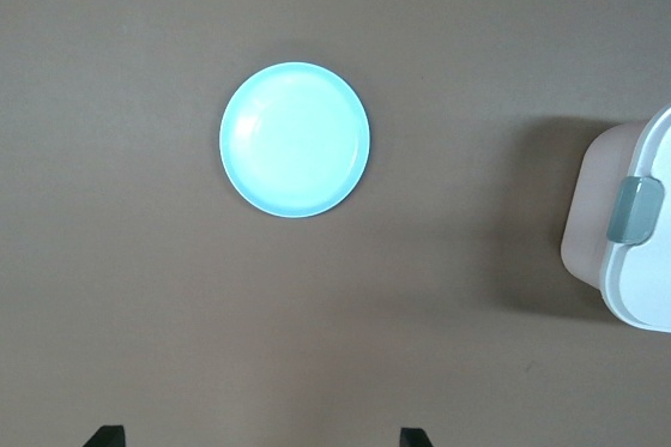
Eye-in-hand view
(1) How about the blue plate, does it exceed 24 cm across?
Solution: No
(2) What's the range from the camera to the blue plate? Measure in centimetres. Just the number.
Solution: 57.9
